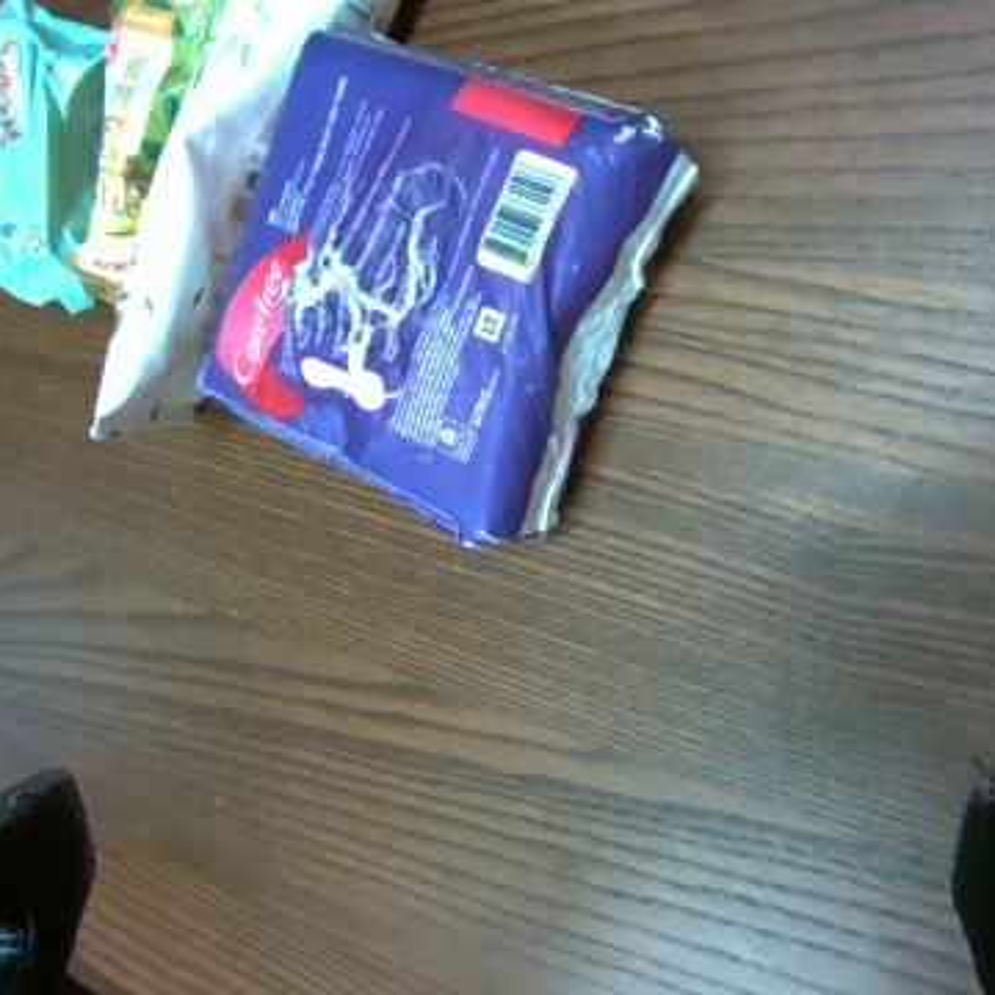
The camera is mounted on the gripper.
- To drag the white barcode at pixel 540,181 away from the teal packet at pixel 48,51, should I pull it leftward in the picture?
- No
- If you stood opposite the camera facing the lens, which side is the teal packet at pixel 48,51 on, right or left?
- Right
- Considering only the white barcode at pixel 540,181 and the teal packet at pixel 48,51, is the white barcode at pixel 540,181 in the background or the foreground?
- The foreground
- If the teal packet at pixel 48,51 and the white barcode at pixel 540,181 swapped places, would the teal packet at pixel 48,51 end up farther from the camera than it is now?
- No
